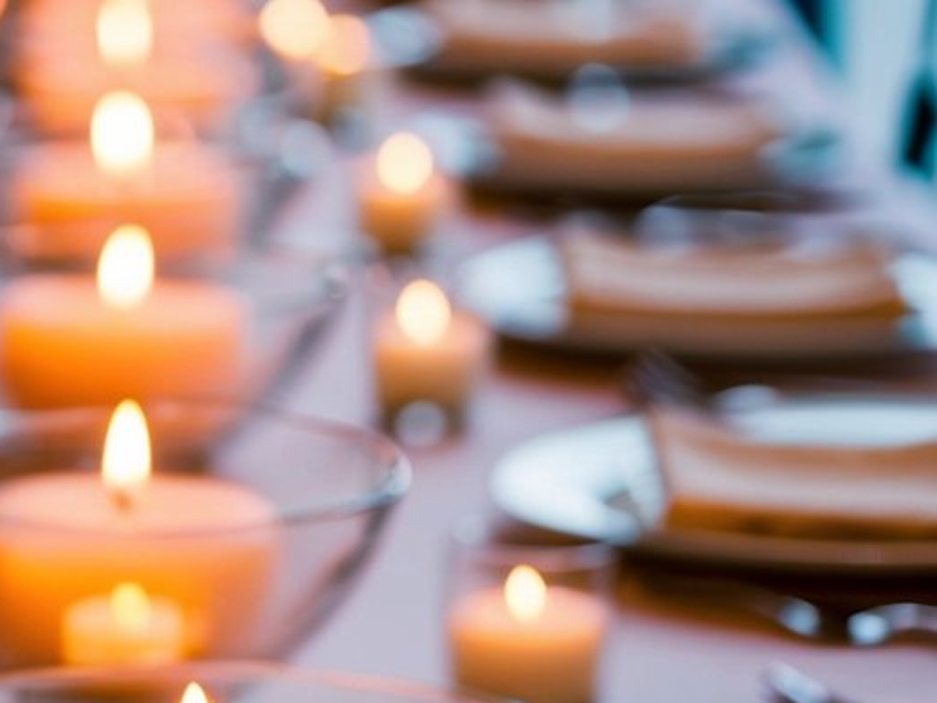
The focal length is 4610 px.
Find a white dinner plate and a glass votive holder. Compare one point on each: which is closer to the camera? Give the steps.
White dinner plate: pixel (640, 177), depth ≈ 257.5 cm
Glass votive holder: pixel (528, 619), depth ≈ 164.0 cm
Depths: 164.0 < 257.5
Closer to the camera: glass votive holder
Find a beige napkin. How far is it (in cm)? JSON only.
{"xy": [730, 278], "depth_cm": 220.3}
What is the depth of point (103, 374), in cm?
195.3
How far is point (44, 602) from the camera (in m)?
1.576
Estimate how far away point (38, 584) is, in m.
1.573
